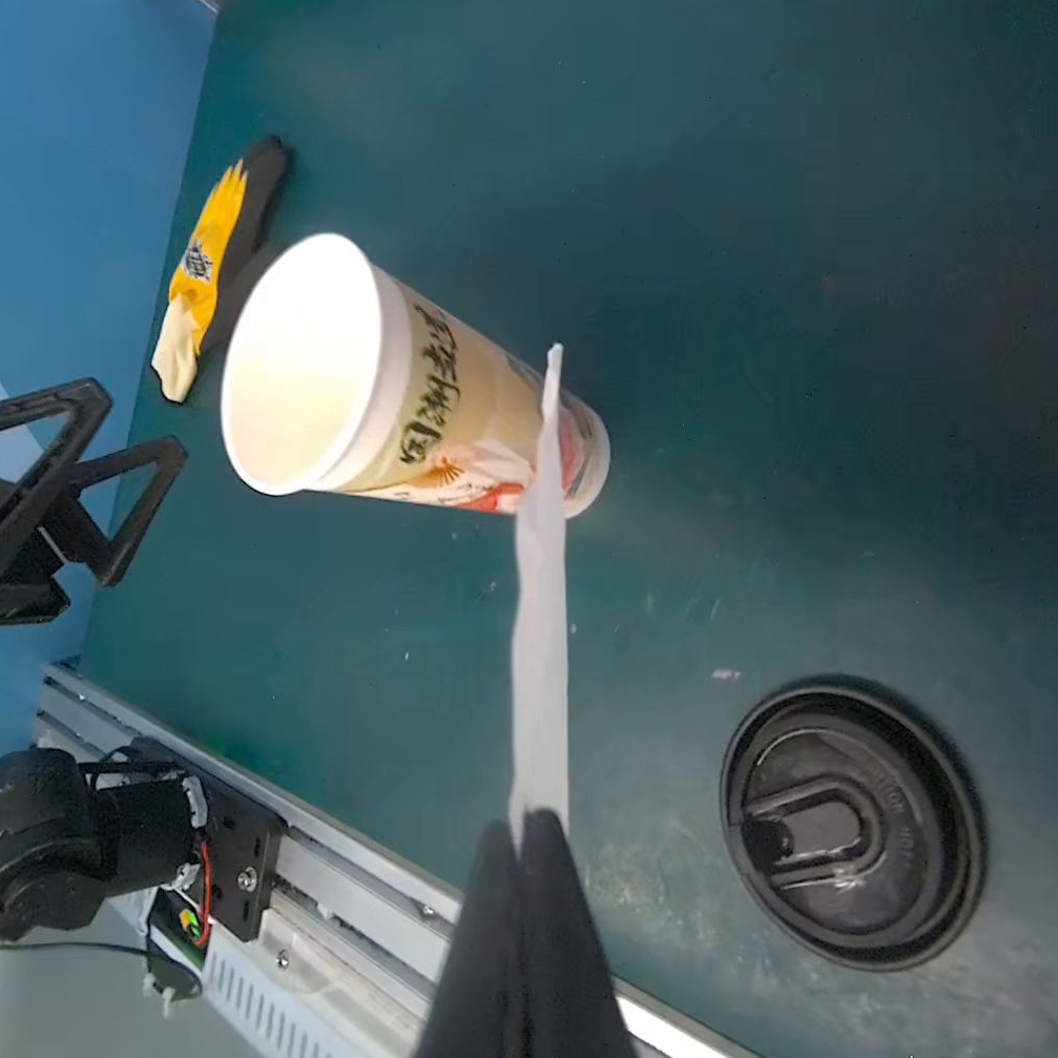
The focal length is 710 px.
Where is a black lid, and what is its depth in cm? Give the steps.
Position in the image: (855, 843)
Edge pixels: (763, 906), (941, 744)
Span in pixels = √((941 − 763)² + (906 − 744)²) = 241 px
Physical span ≈ 8.6 cm
Distance from the camera = focal length × physical span ÷ span in pixels = 710 × 8.6 ÷ 241 = 25.3 cm
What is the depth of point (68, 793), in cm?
41.9
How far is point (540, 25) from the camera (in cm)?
43.6
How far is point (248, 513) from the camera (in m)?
0.535
